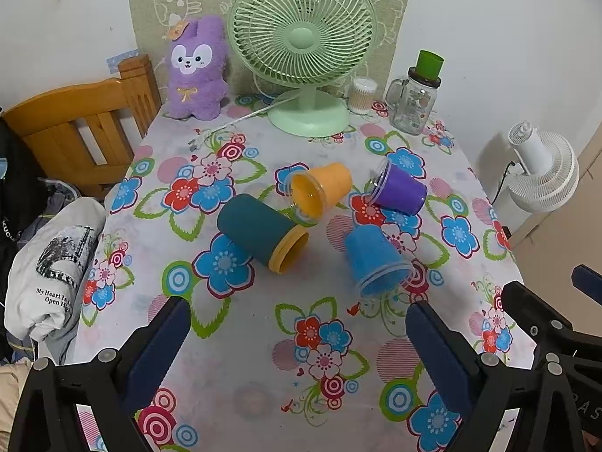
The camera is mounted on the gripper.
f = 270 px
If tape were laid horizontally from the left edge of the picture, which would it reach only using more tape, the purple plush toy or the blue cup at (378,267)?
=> the blue cup
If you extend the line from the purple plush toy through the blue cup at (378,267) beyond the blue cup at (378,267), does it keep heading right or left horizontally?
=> right
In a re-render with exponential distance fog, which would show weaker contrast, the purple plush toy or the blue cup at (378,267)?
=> the purple plush toy
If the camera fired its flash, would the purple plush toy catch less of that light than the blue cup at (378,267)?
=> yes
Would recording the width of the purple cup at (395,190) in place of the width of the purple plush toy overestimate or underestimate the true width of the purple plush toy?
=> underestimate
